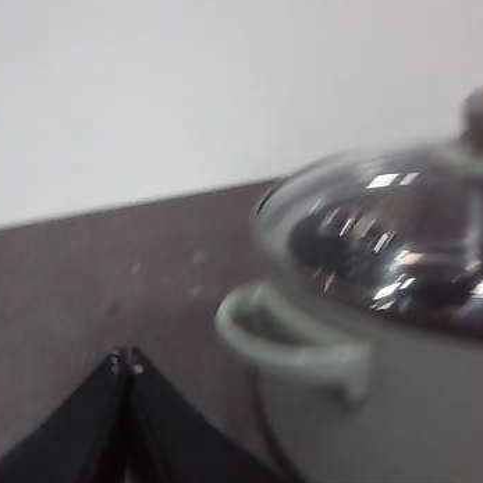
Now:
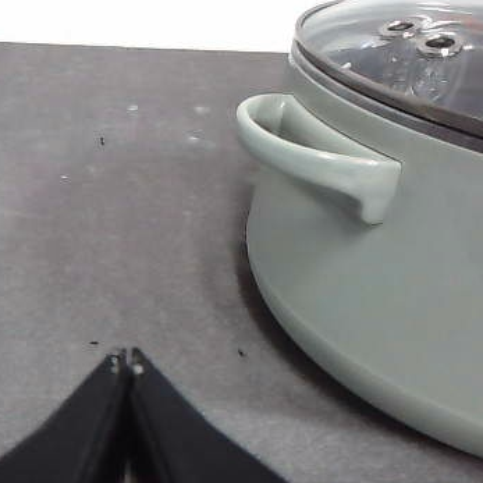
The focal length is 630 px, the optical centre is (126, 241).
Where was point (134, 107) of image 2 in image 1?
[137, 269]
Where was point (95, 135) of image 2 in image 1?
[105, 306]
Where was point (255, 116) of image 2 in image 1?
[234, 314]
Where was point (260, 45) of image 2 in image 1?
[243, 177]
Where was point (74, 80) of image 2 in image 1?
[78, 251]
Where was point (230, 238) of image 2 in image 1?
[249, 395]
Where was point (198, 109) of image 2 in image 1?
[197, 257]
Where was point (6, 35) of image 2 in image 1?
[10, 219]
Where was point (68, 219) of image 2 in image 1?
hidden
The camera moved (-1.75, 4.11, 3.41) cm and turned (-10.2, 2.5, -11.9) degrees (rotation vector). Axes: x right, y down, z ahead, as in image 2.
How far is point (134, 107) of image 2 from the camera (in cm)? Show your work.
Match in image 1: (137, 269)
Lens distortion: small
Without the rotation = (137, 269) rotated by (10.2, -2.5, 11.9) degrees = (115, 156)
Shift in y = 156 - 107 = 49 px
Pixels from centre = 156 - 241 = -85 px
Depth = (focal length × move down - pixels from centre × move ahead) / shift = (630 × 4.11 - (-85) × 3.41) / 49 = (2589.3 - (-289.85)) / 49 = 2879.15 / 49 = 58.8 cm
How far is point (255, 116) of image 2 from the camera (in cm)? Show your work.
Match in image 1: (234, 314)
Lens distortion: small
Without the rotation = (234, 314) rotated by (10.2, -2.5, 11.9) degrees = (200, 220)
Shift in y = 220 - 116 = 104 px
Pixels from centre = 220 - 241 = -21 px
Depth = (focal length × move down - pixels from centre × move ahead) / shift = (630 × 4.11 - (-21) × 3.41) / 104 = (2589.3 - (-71.61)) / 104 = 2660.91 / 104 = 25.6 cm
